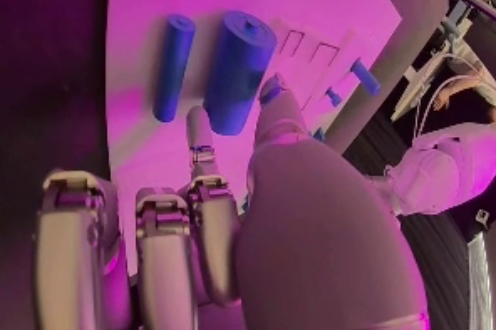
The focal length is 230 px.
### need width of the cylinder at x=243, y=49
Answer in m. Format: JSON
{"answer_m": 0.027}

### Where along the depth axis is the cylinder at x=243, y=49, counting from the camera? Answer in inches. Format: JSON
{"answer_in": 4.2}

